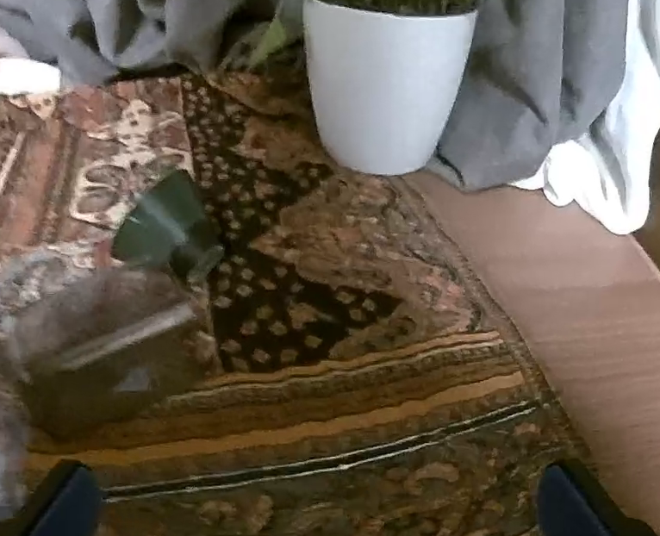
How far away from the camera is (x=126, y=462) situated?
0.241 meters

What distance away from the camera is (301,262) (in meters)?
0.362

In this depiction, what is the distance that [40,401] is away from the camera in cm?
21.7

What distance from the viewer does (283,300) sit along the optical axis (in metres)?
0.334

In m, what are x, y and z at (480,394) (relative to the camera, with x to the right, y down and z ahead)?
(0.086, 0.071, 0.288)

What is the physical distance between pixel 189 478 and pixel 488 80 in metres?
0.380

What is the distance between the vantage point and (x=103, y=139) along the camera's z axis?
485 millimetres

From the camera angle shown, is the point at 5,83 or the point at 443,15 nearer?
the point at 443,15

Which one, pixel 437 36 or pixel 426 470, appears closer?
pixel 426 470

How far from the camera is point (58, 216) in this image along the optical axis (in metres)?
0.387

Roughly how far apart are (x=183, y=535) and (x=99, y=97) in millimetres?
458

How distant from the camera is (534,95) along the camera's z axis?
0.383 m

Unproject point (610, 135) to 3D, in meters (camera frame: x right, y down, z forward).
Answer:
(0.253, -0.124, 0.423)

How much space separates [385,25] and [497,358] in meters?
0.236

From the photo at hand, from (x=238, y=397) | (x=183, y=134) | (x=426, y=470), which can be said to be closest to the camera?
(x=426, y=470)

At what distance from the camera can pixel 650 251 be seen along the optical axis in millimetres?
409

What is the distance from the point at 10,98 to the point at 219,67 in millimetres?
241

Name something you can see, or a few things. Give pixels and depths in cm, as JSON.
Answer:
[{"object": "patterned cloth", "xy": [310, 495], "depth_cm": 23.7}, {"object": "round table", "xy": [655, 339], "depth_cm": 33.5}]
